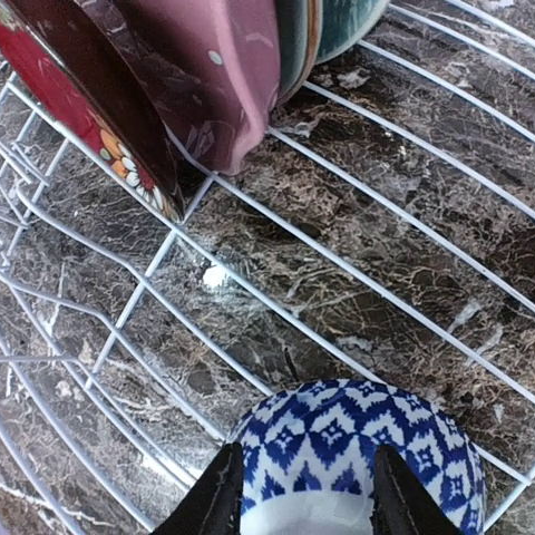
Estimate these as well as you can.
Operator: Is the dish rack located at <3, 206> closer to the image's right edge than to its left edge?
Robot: no
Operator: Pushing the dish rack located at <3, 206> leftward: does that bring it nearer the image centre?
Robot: no
